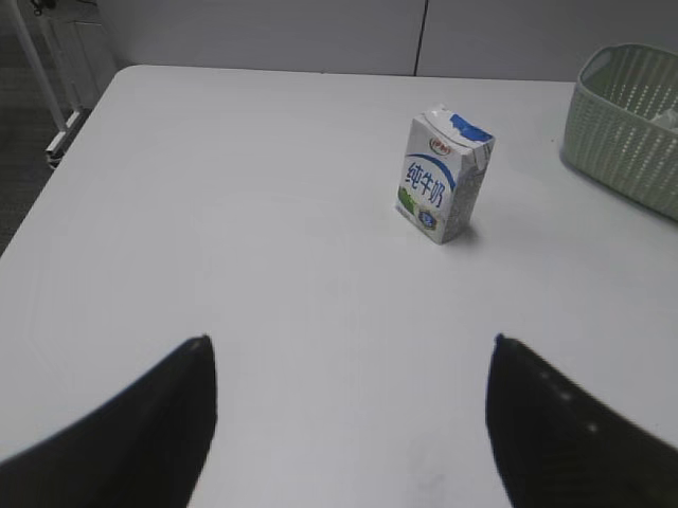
Q: Moving sideways, through which edge could the basket at (x=627, y=84) leave the frame only after the longer trip: right or left?
A: Left.
Q: Which way should the camera turn, left or right, for the carton at (x=448, y=150) to leave the frame before whatever is at the centre of the current view does?
A: Left.
